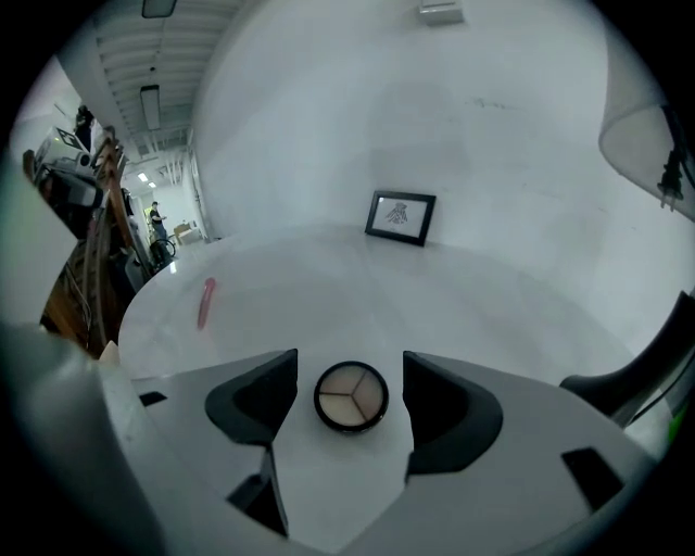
What's the camera depth reading for the round black compact at pixel (x=351, y=394)? Tell me briefly.
That's 9.5 cm.

Need depth of pixel (x=288, y=250) from the camera. Tell me briefly.
Estimated at 35.3 cm.

Checking: how far is pixel (x=224, y=350) from my camera right now? Tell me briefly.
Roughly 13.8 cm from the viewpoint.

